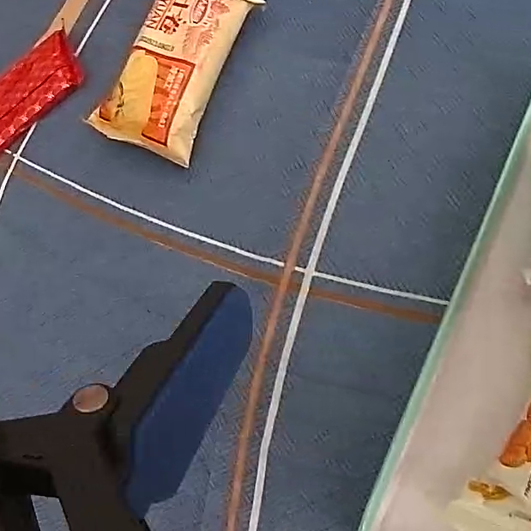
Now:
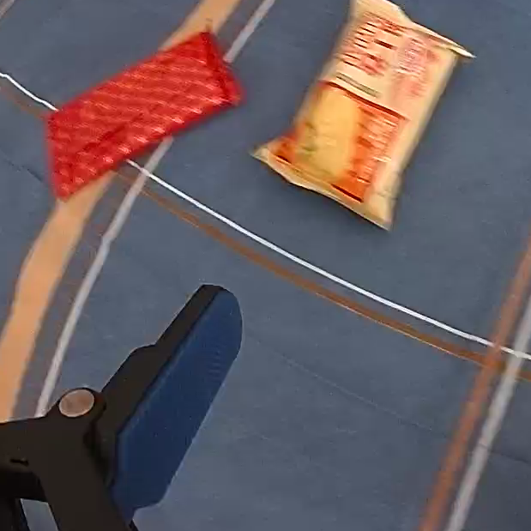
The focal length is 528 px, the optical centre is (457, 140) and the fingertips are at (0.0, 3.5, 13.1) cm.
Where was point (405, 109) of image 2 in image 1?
[194, 56]
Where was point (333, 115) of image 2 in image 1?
[137, 73]
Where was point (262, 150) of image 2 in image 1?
[91, 116]
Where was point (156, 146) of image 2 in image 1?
[24, 133]
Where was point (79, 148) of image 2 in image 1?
out of view
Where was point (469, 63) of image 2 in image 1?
[263, 9]
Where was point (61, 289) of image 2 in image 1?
out of view
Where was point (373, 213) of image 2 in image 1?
[173, 153]
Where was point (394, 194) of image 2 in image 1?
[190, 134]
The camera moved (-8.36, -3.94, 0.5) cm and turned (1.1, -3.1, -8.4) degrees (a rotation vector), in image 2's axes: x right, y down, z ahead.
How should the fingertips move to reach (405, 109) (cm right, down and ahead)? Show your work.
Match in image 1: (194, 56)
Lens distortion: too large to triangulate
Depth: about 23.1 cm
Right of the camera = (x - centre x) * depth / focal length = (405 - 457) * 23.1 / 528 = -2.3 cm
Down from the camera = (y - centre y) * depth / focal length = (109 - 140) * 23.1 / 528 = -1.4 cm
From the fingertips = (right, down, depth) - fingertips = (-2.3, -1.4, 23.1) - (0.0, 3.5, 13.1) = (-2.3, -4.9, 10.0) cm
Between the fingers? no
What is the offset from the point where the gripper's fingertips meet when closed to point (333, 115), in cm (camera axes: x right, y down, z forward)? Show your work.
Match in image 1: (137, 73)
Lens distortion: too large to triangulate
Depth: about 22.3 cm
Right of the camera: about -5.4 cm
Down from the camera: about -1.1 cm
From the fingertips = (right, down, depth) - fingertips = (-5.4, -1.1, 22.3) - (0.0, 3.5, 13.1) = (-5.4, -4.6, 9.2) cm
Between the fingers? no
